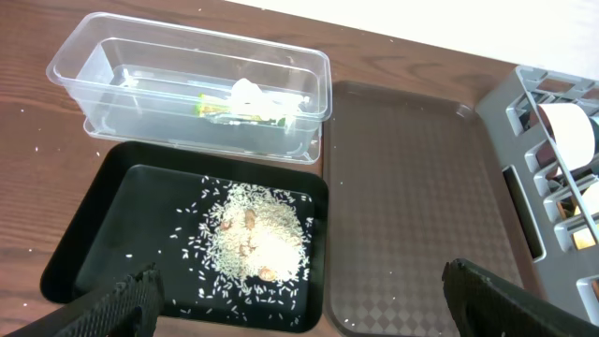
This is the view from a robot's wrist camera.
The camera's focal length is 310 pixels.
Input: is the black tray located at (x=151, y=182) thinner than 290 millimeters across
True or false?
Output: true
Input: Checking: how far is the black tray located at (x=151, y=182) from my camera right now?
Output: around 38.8 centimeters
